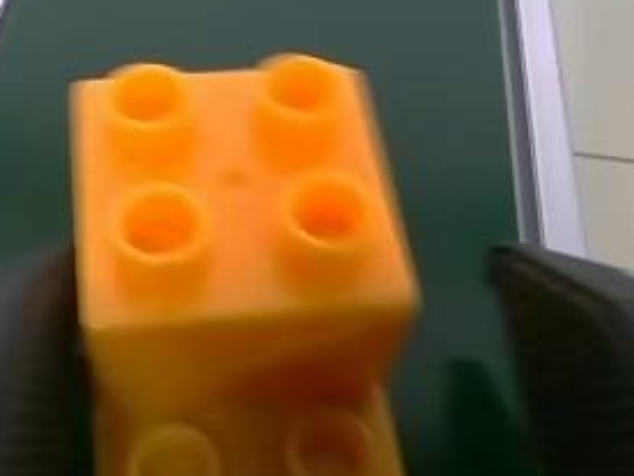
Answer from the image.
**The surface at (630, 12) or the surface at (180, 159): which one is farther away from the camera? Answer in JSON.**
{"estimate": "surface at (630, 12)"}

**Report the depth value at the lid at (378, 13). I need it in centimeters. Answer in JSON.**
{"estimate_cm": null}

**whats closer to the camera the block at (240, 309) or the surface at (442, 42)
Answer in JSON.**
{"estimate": "block at (240, 309)"}

